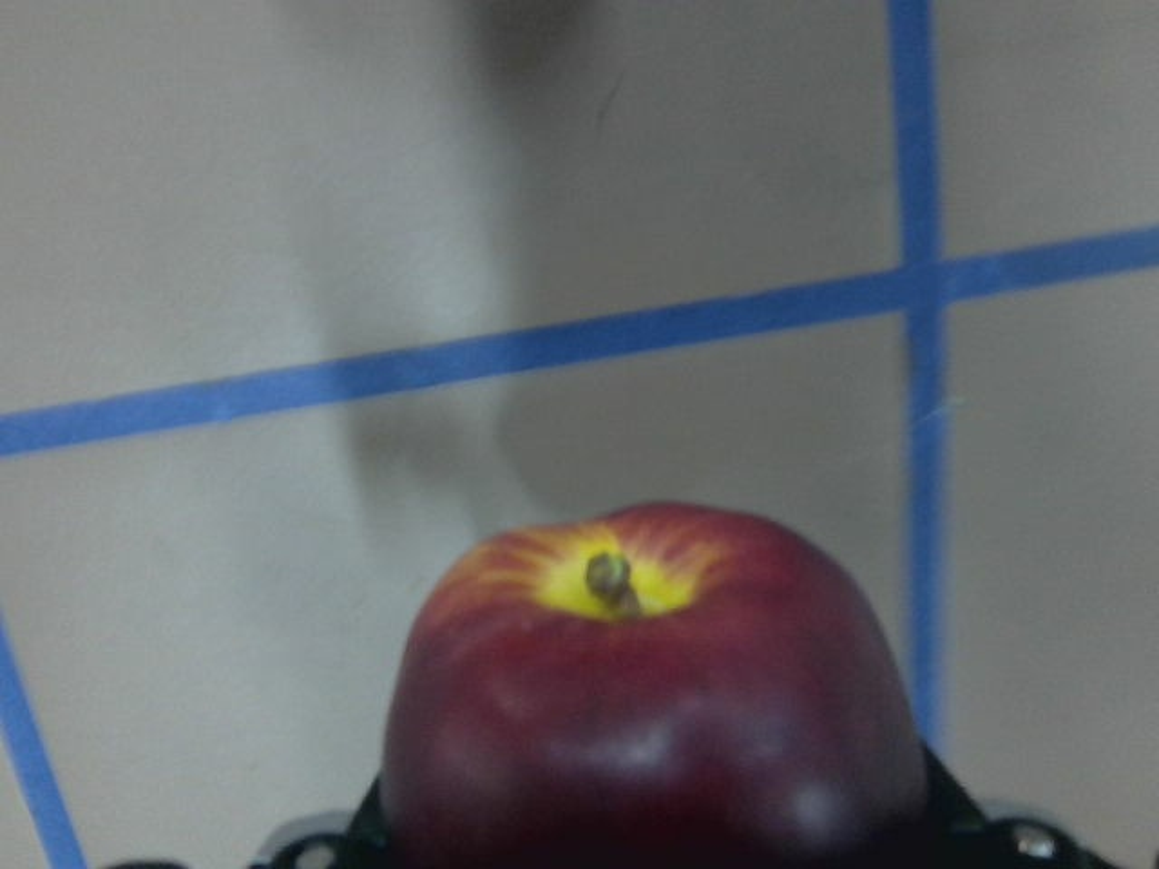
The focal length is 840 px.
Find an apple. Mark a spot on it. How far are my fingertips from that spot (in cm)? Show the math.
Where the fingertips would meet: at (649, 738), depth ≈ 16.0 cm
Apple: at (649, 683), depth ≈ 12.5 cm
Forward = object depth - fingertip depth = 12.5 - 16.0 = -3.5 cm
Right of the fingertips ≈ -0.3 cm
Down from the fingertips ≈ -2.1 cm
Distance = √(forward² + right² + down²) = √((-3.5)² + (-0.3)² + (-2.1)²) = 4.1 cm
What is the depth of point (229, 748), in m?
0.23
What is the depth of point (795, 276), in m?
0.21
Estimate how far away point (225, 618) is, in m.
0.22
